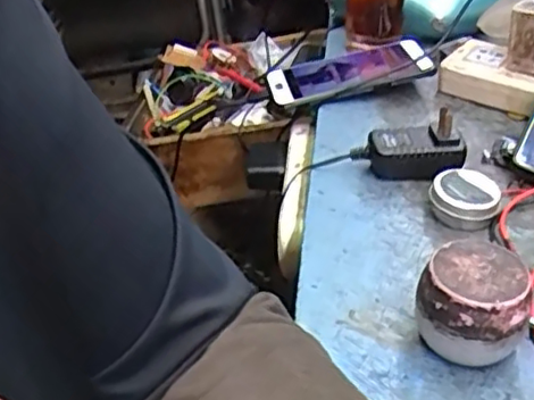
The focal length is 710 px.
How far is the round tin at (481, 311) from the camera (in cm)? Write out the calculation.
Edge pixels: (473, 238), (473, 367)
Real size: about 7.3 cm
Size in pixels = 367 - 238 = 129 px
Distance = focal length * real size / size in pixels = 710 * 7.3 / 129 = 40.2 cm
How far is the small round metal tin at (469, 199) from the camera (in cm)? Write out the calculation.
Edge pixels: (427, 196), (502, 196)
Real size: about 5.4 cm
Size in pixels = 502 - 427 = 75 px
Distance = focal length * real size / size in pixels = 710 * 5.4 / 75 = 51.1 cm
